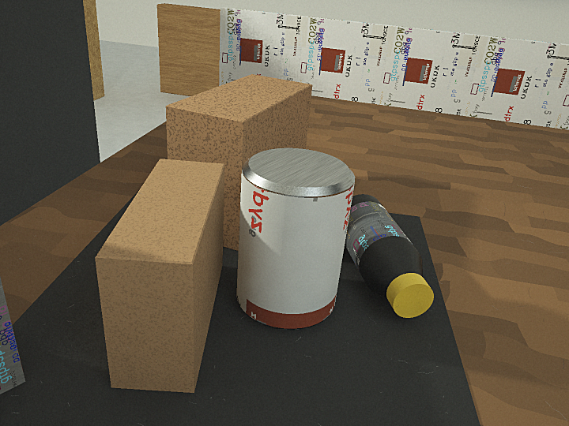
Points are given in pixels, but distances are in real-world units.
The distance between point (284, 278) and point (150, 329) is 0.091m.
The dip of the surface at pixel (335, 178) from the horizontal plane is 0 degrees.
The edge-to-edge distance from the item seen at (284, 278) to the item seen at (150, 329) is 0.016m.
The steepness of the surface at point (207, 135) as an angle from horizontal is 90 degrees.
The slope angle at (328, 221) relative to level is 90 degrees.
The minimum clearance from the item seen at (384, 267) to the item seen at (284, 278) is 0.022m.
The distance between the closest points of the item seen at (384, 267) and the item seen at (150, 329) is 0.104m.
